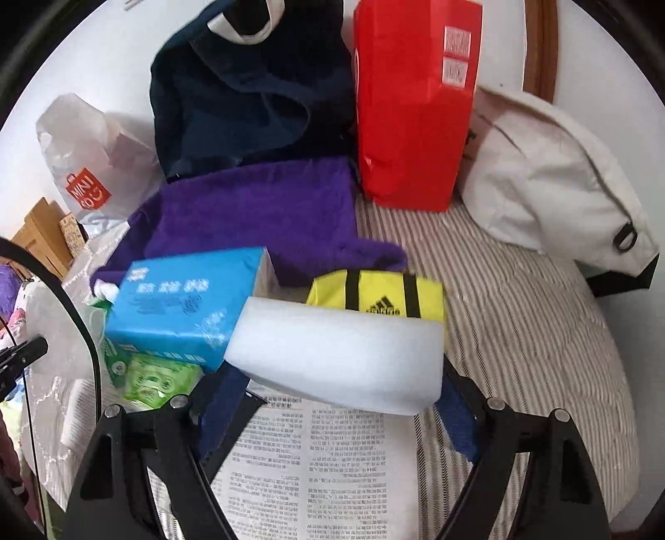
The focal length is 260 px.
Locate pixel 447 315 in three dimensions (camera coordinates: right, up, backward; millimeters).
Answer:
(99, -29, -215)

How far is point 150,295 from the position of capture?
0.564ft

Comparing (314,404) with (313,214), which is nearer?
(314,404)

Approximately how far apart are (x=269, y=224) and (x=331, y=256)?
0.12 m

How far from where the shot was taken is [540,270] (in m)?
0.24

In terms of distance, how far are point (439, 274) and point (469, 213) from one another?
0.440 feet

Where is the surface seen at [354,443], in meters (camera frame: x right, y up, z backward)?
(0.012, -0.111, -0.151)

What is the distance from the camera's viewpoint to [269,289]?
0.669ft

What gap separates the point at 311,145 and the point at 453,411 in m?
0.35

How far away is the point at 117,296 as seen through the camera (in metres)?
0.18

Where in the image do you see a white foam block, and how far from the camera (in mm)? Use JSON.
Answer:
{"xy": [336, 353], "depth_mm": 88}

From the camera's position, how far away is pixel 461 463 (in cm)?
13.4

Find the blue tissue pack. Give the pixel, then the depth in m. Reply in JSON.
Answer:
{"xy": [186, 299], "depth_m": 0.167}

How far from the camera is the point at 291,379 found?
0.09 meters

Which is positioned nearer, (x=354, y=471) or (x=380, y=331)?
(x=380, y=331)

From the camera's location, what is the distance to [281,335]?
0.09m

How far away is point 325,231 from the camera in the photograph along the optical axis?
28.4cm

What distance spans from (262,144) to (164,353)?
0.35 meters

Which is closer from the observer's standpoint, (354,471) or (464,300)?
(354,471)
